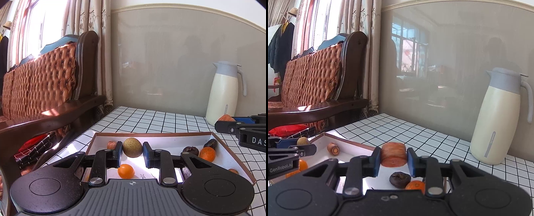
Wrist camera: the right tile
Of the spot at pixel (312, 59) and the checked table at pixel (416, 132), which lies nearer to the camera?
the checked table at pixel (416, 132)
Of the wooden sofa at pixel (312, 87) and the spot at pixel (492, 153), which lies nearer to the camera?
the spot at pixel (492, 153)
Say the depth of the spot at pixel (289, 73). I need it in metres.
about 1.228 m
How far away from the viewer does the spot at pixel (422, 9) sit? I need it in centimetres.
about 50.3 cm
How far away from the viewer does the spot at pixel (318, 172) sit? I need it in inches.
about 2.7 in
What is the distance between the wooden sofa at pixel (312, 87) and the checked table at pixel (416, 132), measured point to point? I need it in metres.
about 0.663 m
